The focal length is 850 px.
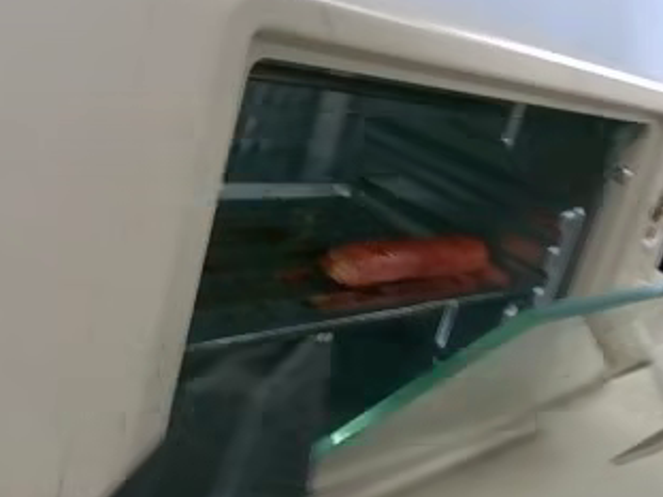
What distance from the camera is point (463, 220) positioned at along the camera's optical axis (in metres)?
0.456

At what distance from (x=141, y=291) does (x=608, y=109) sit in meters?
0.191

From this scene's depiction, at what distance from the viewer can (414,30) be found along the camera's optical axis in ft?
0.659

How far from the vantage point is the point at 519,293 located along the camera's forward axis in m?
0.428

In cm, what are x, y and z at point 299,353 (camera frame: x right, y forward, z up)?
(-0.3, 9.5, -1.2)

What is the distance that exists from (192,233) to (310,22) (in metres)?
0.052

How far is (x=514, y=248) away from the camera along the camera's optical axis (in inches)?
17.03

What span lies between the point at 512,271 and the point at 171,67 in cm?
28.2

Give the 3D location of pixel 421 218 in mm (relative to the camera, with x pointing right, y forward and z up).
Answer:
(51, 479, 17)

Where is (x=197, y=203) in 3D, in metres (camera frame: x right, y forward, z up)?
(-0.028, 0.188, 0.009)

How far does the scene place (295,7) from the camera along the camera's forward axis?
0.181 metres

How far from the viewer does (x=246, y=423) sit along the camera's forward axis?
0.078 metres

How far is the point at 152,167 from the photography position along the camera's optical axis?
0.193 m

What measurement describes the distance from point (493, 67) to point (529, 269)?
210 millimetres

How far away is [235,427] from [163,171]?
0.121 m

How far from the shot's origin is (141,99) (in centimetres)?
19.3

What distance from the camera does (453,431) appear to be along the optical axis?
0.382 m
